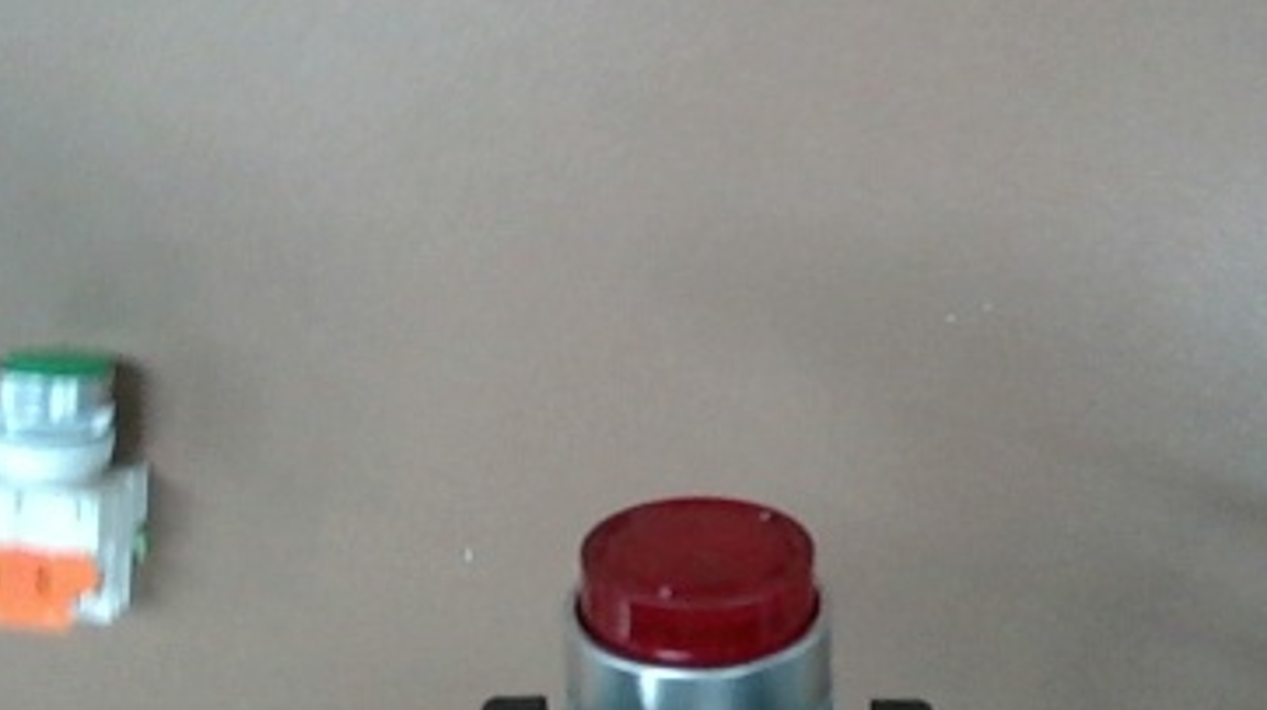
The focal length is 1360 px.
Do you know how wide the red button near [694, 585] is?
23 mm
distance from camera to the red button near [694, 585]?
130 mm
